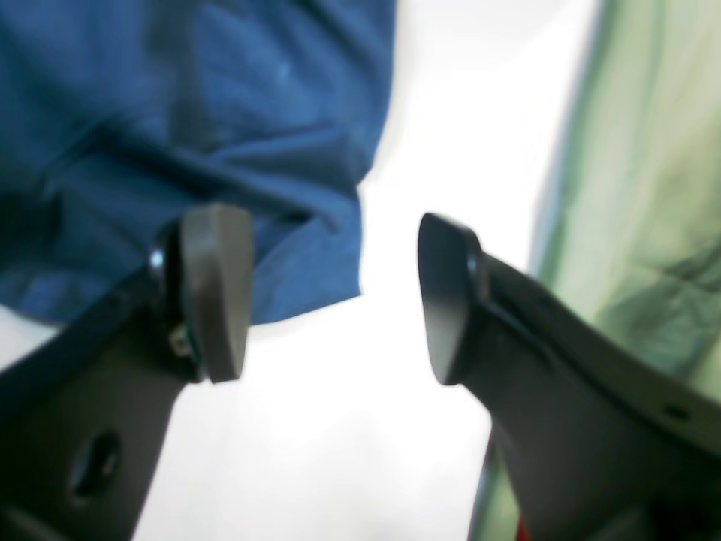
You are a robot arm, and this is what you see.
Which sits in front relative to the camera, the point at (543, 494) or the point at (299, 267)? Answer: the point at (543, 494)
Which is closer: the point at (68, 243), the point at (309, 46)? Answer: the point at (68, 243)
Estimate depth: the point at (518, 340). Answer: about 7.5cm
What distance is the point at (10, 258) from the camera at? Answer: about 15.4cm
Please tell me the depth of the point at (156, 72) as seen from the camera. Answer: about 16.5cm
